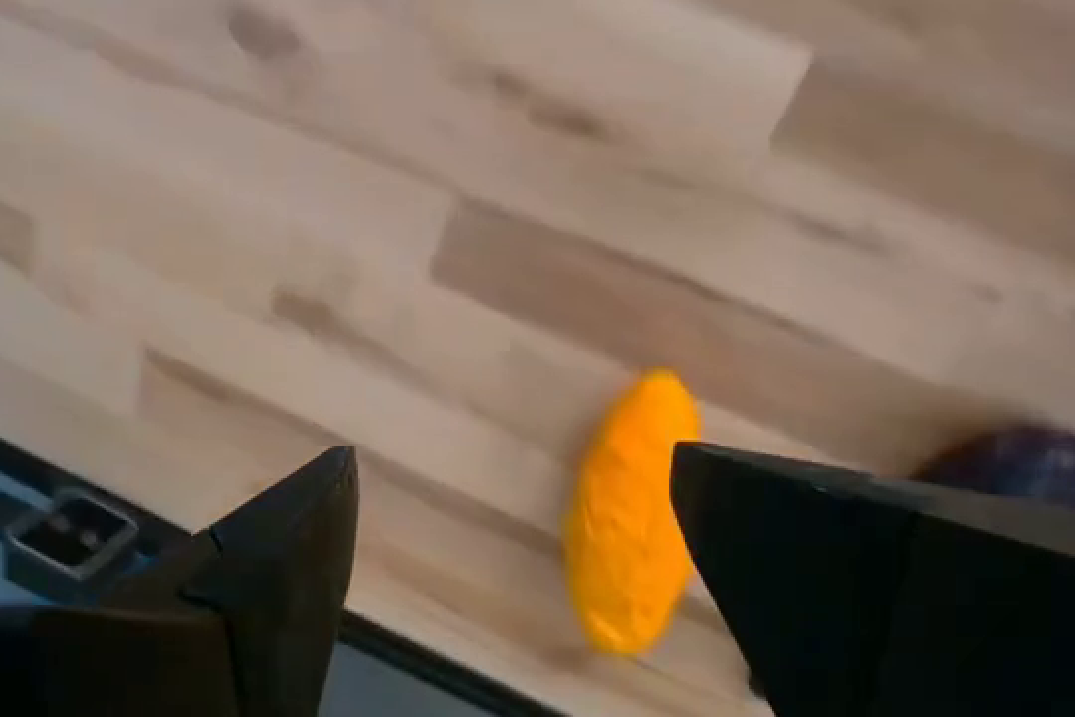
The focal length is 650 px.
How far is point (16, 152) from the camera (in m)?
0.304
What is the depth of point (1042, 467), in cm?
22.4
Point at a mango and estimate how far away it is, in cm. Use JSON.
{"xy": [630, 512], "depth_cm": 23.4}
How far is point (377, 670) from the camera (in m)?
0.347
